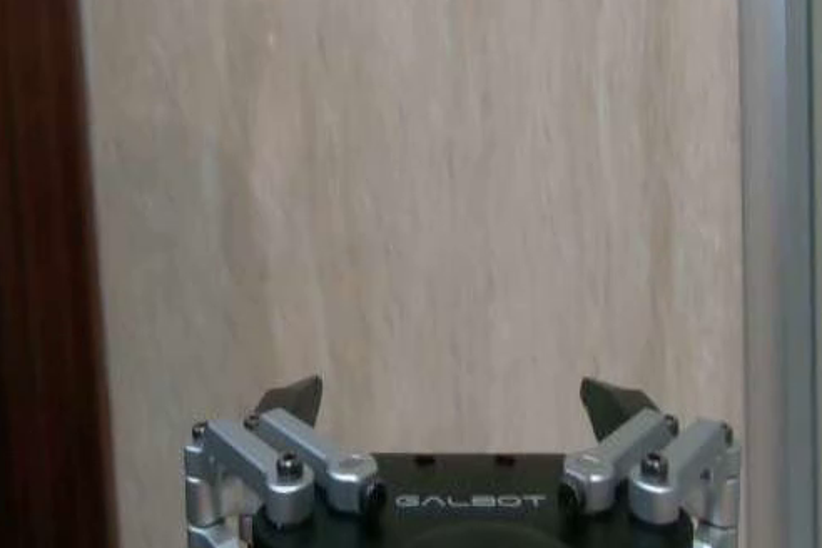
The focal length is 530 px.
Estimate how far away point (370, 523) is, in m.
0.116
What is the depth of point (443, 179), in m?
0.377
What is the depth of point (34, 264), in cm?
31.1
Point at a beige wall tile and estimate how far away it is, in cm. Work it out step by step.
Position in the image: (420, 139)
Edges: (97, 206), (738, 196)
Size in pixels = sqrt((738 - 97)^2 + (206 - 196)^2) = 641 px
Physical size ≈ 47.2 cm
Depth = focal length * physical size / size in pixels = 530 * 47.2 / 641 = 39.0 cm
